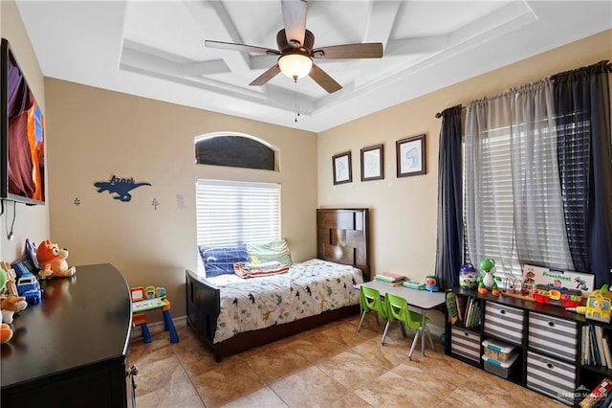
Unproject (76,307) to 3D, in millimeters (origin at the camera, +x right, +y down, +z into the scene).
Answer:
(-940, 424, 1179)

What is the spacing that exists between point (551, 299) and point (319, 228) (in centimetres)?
290

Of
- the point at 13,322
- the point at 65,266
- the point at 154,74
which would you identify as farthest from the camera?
the point at 154,74

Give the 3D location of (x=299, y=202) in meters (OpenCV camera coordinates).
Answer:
(-0.10, -0.02, 4.43)

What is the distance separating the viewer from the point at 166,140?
10.8 feet

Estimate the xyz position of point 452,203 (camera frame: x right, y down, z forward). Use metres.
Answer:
(1.42, 0.00, 2.79)

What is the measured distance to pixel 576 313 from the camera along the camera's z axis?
1991 mm

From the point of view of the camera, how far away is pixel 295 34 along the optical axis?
1.76 metres

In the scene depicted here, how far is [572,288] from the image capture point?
83.0 inches

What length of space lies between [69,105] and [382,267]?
3769mm

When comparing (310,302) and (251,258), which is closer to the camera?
(310,302)

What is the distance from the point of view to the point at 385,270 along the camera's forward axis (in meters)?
3.59

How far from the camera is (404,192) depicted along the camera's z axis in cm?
338

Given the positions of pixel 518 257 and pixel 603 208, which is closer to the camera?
pixel 603 208

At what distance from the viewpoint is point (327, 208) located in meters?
4.47

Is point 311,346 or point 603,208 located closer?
point 603,208

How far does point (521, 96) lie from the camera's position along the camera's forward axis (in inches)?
94.6

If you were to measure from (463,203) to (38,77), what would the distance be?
3879mm

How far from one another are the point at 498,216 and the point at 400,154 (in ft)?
4.05

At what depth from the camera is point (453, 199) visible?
9.14 feet

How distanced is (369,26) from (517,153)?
1606mm

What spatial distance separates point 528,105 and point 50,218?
427cm

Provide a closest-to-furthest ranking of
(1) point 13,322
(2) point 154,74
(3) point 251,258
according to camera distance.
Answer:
(1) point 13,322, (2) point 154,74, (3) point 251,258
